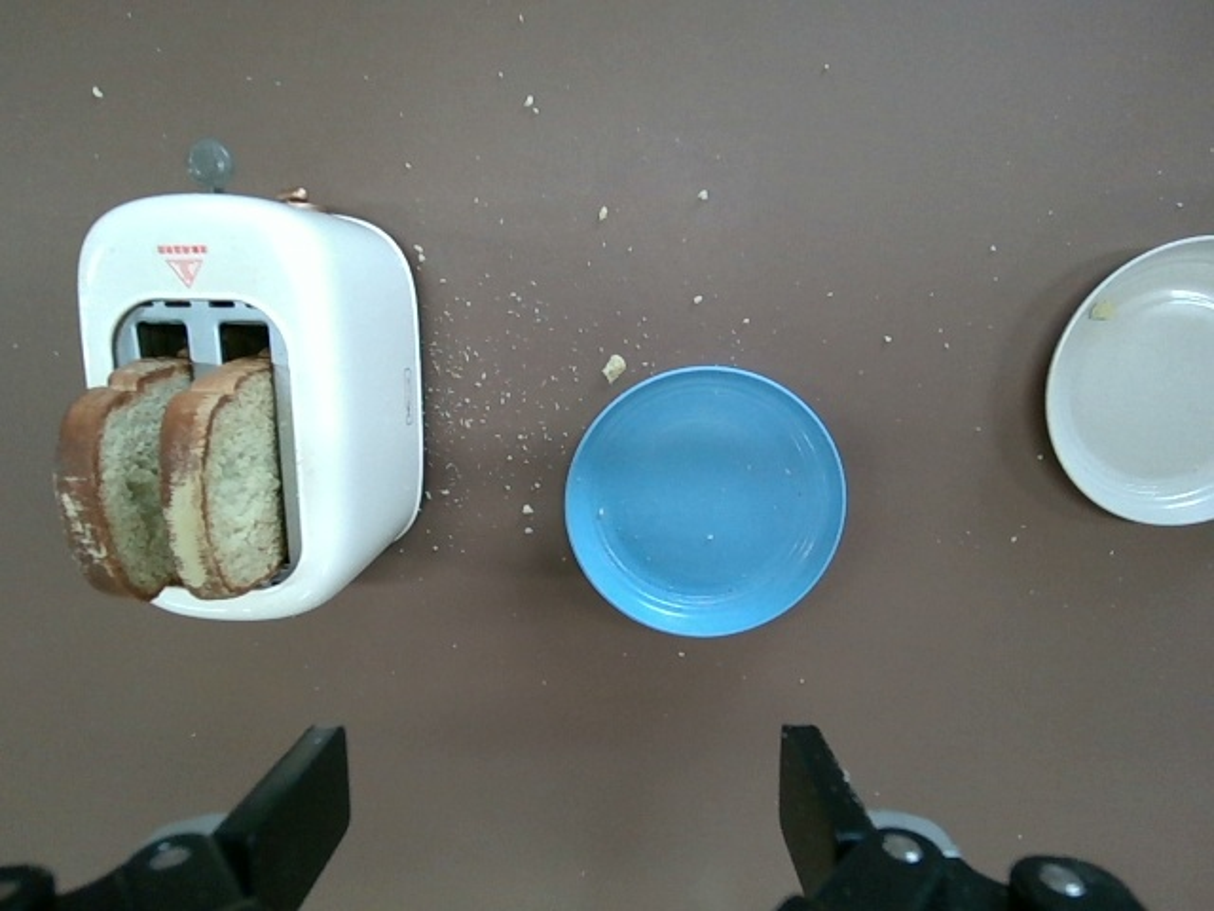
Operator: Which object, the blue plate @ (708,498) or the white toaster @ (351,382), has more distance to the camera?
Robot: I'd go with the blue plate.
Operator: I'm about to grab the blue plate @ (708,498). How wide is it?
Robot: Around 20.0 centimetres across.
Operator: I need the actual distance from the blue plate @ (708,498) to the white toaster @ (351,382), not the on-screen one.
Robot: Somewhere around 26.5 centimetres.
